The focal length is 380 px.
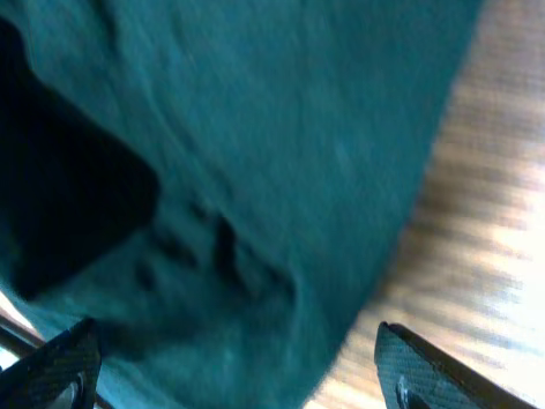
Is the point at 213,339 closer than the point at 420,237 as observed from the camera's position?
No

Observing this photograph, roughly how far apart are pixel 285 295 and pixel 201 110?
0.06 metres

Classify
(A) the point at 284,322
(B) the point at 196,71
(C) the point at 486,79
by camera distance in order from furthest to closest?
(A) the point at 284,322, (B) the point at 196,71, (C) the point at 486,79

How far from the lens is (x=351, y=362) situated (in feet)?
0.40

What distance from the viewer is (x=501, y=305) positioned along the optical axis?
89 millimetres

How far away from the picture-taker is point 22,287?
127mm

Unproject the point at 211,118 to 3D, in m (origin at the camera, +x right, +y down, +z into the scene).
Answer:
(-0.015, -0.021, 0.091)

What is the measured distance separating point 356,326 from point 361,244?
0.106 ft

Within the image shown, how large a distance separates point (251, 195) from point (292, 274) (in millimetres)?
27

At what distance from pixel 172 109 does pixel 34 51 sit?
0.169ft

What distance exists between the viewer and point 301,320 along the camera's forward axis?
11.5 cm

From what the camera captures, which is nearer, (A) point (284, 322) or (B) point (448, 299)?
(B) point (448, 299)

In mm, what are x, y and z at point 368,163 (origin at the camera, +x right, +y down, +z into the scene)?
(20, -9, 80)

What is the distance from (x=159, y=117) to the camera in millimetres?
99

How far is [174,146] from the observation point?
10.2 centimetres

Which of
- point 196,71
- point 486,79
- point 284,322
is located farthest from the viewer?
point 284,322

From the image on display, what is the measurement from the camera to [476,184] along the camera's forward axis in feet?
0.25

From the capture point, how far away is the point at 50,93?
11.3cm

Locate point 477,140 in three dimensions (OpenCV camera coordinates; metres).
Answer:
(0.037, -0.012, 0.070)

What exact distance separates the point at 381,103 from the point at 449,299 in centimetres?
5.2

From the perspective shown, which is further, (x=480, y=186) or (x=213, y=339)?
(x=213, y=339)

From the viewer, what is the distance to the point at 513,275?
0.274 feet
